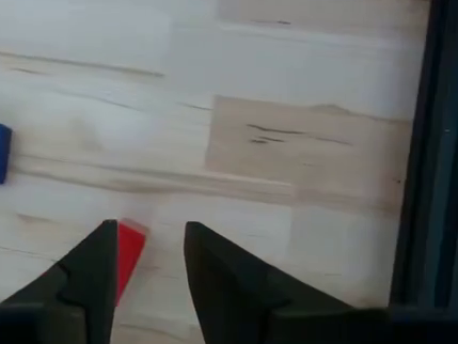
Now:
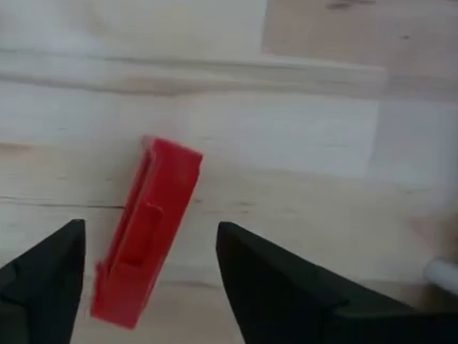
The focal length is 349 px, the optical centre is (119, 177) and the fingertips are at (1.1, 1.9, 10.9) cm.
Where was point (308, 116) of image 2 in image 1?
[237, 214]
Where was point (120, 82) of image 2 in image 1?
[106, 182]
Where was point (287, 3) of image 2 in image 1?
[221, 138]
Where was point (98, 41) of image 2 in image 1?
[96, 155]
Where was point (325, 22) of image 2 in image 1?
[249, 152]
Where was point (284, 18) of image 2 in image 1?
[220, 148]
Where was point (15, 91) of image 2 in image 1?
[41, 184]
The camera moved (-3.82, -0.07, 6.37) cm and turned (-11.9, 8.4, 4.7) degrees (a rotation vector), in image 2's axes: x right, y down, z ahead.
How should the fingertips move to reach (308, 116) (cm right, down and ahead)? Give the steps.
In image 1: (237, 214)
Lens distortion: small
Without the rotation = (237, 214) rotated by (11.9, -8.4, -4.7) degrees = (182, 134)
Disparity in x = 182 − 308 = -126 px
Pixels from centre = 182 − 119 = 63 px
Depth = (focal length × move right − pixels from centre × move ahead) / disparity = (349 × (-3.82) − 63 × 6.37) / (-126) = (-1333.18 − 401.31) / (-126) = -1734.49 / (-126) = 13.8 cm
Right of the camera = (x − centre x) × depth / focal length = (308 − 119) × 13.8 / 349 = 7.5 cm
Down from the camera = (y − centre y) × depth / focal length = (116 − 177) × 13.8 / 349 = -2.4 cm
From the fingertips = (right, down, depth) − fingertips = (7.5, -2.4, 13.8) − (1.1, 1.9, 10.9) = (6.4, -4.3, 2.9) cm
If I closed now, would that point be between the fingertips? no
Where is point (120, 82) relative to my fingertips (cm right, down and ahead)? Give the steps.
In image 1: (106, 182)
Lens distortion: small
Without the rotation = (106, 182) rotated by (11.9, -8.4, -4.7) degrees = (51, 111)
Disparity in x = 51 − 120 = -69 px
Pixels from centre = 51 − 119 = -68 px
Depth = (focal length × move right − pixels from centre × move ahead) / disparity = (349 × (-3.82) − (-68) × 6.37) / (-69) = (-1333.18 − (-433.16)) / (-69) = -900.02 / (-69) = 13.0 cm
Right of the camera = (x − centre x) × depth / focal length = (120 − 119) × 13.0 / 349 = 0.0 cm
Down from the camera = (y − centre y) × depth / focal length = (82 − 177) × 13.0 / 349 = -3.5 cm
From the fingertips = (right, down, depth) − fingertips = (0.0, -3.5, 13.0) − (1.1, 1.9, 10.9) = (-1.1, -5.4, 2.1) cm
If I closed now, would that point be between the fingertips? no
